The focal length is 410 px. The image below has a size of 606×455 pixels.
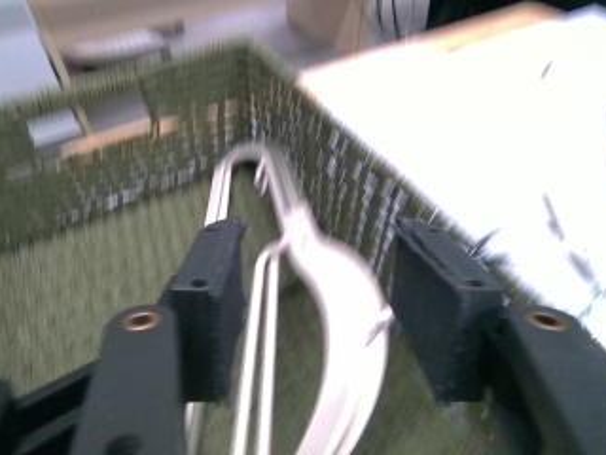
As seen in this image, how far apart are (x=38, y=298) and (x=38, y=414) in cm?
27.5

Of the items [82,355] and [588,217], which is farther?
[588,217]

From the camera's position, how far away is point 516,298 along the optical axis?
0.17 m

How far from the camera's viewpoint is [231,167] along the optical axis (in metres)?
0.38

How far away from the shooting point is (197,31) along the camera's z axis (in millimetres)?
2040

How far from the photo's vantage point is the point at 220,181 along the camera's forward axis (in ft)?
1.19

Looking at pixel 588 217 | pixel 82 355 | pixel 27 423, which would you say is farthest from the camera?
pixel 588 217

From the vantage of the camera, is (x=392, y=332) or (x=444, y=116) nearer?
(x=392, y=332)

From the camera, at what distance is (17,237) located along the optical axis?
313 mm

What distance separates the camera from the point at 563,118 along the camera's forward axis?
0.47 metres

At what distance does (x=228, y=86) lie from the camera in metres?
0.33

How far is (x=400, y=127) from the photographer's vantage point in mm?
450

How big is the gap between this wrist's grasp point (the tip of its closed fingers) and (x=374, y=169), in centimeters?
12.1

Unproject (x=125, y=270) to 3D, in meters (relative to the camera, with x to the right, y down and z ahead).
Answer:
(-0.136, 0.033, 0.307)

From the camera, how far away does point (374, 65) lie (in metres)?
0.58

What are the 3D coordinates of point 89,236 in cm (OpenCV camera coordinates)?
(-17.6, 0.7, 32.8)

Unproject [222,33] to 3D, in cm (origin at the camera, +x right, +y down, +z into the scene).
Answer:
(-40.6, -97.4, 203.2)

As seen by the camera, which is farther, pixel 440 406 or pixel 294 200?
pixel 294 200

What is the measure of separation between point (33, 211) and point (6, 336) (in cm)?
9.6

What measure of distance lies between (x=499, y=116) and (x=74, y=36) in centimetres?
125.3

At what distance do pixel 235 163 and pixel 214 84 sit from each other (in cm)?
7.8

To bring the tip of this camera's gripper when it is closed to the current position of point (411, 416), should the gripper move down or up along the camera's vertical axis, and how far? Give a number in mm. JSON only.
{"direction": "down", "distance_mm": 103}

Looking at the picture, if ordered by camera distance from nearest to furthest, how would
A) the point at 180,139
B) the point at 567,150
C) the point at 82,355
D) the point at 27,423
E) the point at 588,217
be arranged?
the point at 27,423 < the point at 82,355 < the point at 180,139 < the point at 588,217 < the point at 567,150

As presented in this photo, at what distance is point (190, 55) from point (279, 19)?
2.07m

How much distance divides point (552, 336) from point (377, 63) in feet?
1.93

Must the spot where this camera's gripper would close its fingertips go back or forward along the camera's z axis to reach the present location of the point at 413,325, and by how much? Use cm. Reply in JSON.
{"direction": "back", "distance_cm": 2.3}

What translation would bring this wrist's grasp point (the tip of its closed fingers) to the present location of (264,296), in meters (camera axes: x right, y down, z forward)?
(-0.031, 0.042, 0.182)
